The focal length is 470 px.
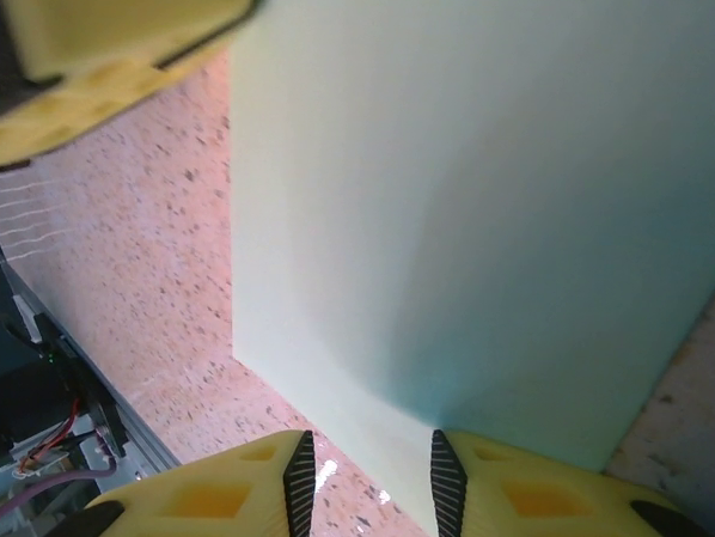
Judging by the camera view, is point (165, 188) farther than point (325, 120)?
Yes

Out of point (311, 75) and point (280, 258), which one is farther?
point (280, 258)

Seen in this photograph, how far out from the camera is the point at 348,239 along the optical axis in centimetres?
9.3

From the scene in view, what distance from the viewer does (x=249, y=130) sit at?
105 millimetres

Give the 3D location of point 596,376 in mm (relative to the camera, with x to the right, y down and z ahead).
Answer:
(33, 15, 64)

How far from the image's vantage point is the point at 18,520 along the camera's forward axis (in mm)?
1434

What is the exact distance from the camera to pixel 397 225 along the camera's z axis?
0.082m

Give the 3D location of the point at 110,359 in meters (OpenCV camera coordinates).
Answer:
(-0.169, 0.062, 0.321)

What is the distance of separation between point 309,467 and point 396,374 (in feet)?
0.082

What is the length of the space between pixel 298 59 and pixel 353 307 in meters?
0.049

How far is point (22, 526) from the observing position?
1432 mm

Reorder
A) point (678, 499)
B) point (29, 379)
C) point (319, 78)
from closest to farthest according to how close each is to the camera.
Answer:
1. point (678, 499)
2. point (319, 78)
3. point (29, 379)

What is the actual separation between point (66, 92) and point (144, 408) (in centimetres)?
27.2

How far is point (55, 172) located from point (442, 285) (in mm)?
245

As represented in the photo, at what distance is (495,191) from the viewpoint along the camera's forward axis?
2.60 inches

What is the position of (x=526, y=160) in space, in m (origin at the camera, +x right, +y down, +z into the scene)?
(0.022, -0.014, 0.061)

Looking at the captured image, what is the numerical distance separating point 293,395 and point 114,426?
322mm

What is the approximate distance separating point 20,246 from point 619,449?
52.4 cm

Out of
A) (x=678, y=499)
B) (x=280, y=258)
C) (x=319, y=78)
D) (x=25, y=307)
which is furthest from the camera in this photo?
(x=25, y=307)

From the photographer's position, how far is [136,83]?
91 mm

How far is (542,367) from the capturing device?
0.231 feet

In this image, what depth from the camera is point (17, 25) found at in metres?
0.062

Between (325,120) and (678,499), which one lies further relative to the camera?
(325,120)
